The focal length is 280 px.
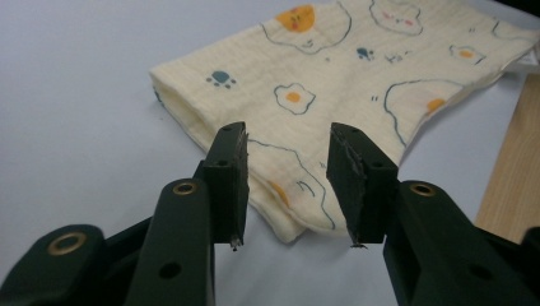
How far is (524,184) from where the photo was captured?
173mm

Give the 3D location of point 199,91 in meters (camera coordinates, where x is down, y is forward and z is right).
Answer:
(-0.038, 0.169, -0.043)

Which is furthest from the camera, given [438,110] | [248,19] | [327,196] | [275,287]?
[248,19]

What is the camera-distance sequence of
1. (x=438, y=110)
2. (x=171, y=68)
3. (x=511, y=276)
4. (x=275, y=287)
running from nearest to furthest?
(x=511, y=276)
(x=275, y=287)
(x=171, y=68)
(x=438, y=110)

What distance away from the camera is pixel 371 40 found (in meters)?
0.245

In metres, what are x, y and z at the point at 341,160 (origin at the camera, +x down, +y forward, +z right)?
(0.002, 0.096, 0.025)

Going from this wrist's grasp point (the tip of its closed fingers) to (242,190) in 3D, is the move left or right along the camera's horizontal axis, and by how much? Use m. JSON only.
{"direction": "left", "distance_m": 0.019}

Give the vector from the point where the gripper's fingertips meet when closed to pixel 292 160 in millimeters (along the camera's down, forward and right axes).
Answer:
(2, 49, 3)

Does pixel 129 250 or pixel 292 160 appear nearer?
pixel 129 250

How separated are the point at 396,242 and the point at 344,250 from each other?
6.5 cm

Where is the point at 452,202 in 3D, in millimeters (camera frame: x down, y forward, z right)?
(12, 69, 46)

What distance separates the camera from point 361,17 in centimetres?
25.7

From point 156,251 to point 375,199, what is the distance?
0.058 meters

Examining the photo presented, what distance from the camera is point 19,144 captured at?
5.96 inches

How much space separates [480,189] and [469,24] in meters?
0.194

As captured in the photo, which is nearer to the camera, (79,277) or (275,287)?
(79,277)

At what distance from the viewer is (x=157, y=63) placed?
20.4 centimetres

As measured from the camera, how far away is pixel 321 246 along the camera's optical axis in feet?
0.442

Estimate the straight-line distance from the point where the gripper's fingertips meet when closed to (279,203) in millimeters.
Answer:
37

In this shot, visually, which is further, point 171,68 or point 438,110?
point 438,110

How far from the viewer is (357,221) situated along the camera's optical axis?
0.271ft

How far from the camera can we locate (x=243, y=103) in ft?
0.579

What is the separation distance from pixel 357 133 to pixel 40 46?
0.237 metres

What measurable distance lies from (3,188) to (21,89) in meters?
0.075

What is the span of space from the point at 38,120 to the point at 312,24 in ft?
0.685

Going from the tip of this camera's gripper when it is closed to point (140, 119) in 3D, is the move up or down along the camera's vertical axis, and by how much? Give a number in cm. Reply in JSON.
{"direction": "up", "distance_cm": 2.3}

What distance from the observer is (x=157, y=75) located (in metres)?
0.168
